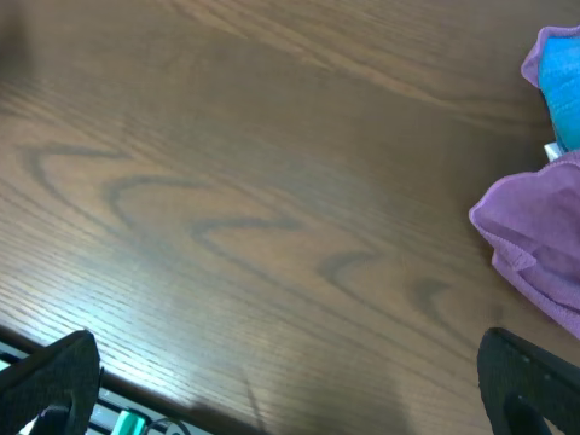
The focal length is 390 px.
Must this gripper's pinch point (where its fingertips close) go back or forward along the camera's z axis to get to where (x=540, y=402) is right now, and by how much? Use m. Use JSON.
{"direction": "back", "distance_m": 0.020}

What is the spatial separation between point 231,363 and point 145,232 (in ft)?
0.507

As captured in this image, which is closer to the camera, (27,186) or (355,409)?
(355,409)

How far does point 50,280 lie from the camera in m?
0.381

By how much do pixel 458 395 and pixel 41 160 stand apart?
0.482m

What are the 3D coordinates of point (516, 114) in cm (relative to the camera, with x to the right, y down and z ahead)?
(25.3, -11.6, 44.0)

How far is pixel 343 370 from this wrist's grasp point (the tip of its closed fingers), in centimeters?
30.6

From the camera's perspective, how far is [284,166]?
41.5cm

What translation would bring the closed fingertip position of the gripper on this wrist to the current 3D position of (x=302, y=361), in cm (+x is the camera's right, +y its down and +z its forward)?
(1.4, 10.3, 28.0)

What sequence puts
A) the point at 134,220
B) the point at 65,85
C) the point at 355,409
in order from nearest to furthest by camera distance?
1. the point at 355,409
2. the point at 134,220
3. the point at 65,85

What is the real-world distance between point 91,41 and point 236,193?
24.8 cm

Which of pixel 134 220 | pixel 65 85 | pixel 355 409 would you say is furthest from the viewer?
pixel 65 85

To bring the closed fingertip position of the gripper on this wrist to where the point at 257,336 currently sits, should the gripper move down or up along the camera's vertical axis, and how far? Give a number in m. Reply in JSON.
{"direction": "down", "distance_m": 0.080}

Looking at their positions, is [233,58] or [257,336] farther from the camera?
[233,58]

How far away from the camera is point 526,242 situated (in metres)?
0.385

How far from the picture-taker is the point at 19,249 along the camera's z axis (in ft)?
1.266

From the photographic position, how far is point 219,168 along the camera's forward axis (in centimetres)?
41.2

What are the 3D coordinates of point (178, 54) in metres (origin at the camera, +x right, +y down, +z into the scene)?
(-0.127, -0.184, 0.439)

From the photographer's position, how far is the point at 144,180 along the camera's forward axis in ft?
1.332

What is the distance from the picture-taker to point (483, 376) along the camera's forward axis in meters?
0.095

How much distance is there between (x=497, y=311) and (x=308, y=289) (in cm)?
18.9

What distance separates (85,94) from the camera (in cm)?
42.4

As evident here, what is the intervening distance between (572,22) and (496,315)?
36.5 centimetres

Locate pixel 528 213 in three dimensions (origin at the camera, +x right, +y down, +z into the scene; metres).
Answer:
(0.232, -0.004, 0.383)

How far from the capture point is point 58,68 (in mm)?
430

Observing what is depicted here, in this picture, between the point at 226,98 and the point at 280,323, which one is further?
the point at 226,98

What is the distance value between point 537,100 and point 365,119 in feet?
0.651
